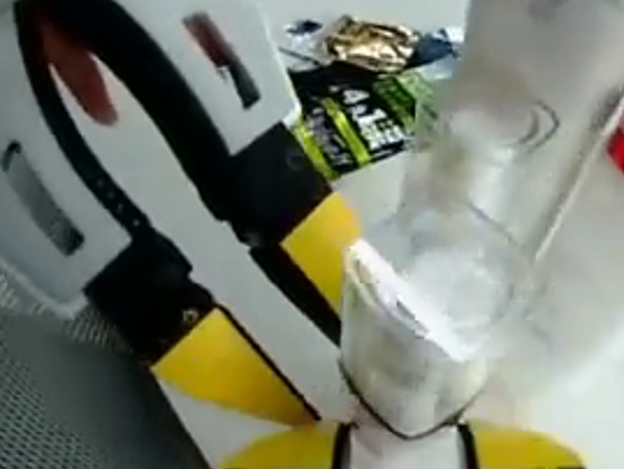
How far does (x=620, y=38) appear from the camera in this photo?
0.270 ft

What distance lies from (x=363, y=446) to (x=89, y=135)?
0.790 ft

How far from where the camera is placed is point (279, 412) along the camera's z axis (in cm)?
11.4

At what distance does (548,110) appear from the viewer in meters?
0.10

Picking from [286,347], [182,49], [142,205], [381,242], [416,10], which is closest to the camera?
[381,242]

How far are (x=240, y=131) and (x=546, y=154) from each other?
70 mm

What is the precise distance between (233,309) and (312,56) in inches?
7.67

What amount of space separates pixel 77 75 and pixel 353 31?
0.26 m

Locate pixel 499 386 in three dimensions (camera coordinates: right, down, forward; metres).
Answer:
(0.073, 0.062, 0.178)

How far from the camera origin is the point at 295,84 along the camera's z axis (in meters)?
0.30

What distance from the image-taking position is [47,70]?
94mm

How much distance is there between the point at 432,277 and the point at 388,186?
0.17m

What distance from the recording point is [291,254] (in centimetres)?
11.9

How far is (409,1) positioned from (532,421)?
1.134 feet

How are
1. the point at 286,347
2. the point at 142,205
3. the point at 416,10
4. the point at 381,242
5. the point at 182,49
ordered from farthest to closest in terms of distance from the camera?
the point at 416,10 → the point at 142,205 → the point at 286,347 → the point at 182,49 → the point at 381,242

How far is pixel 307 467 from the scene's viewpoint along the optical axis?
8.6 cm

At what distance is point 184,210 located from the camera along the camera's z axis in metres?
0.24

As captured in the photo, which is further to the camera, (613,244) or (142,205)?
(142,205)

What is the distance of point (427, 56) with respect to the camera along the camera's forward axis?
0.32m

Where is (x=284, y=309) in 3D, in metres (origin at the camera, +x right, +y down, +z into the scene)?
(-0.012, 0.032, 0.206)

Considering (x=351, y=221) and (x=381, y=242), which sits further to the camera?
(x=351, y=221)

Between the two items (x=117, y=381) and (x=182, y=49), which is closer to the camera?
(x=182, y=49)

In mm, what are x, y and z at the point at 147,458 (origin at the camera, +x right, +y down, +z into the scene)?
(-71, 91, 178)
